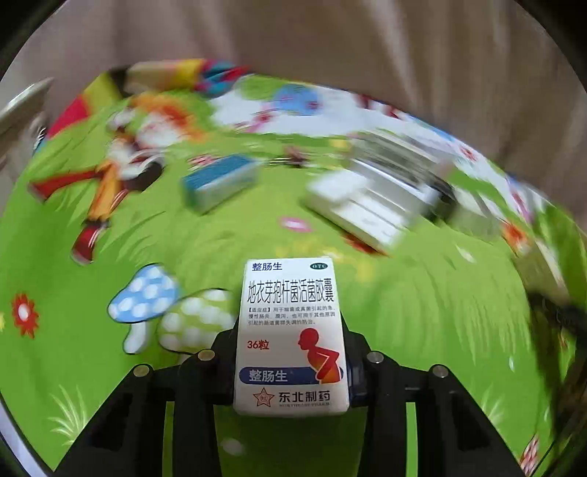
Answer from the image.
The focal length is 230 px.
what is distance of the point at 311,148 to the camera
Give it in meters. 0.291m.
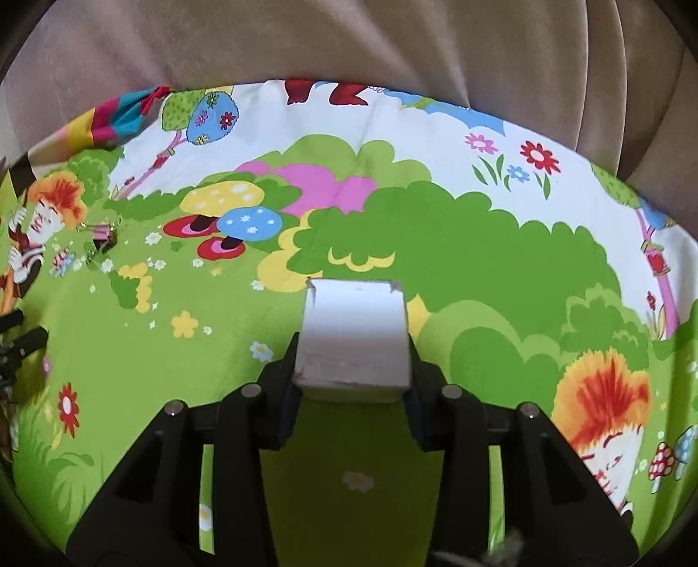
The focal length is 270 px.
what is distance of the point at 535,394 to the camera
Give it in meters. 0.103m.
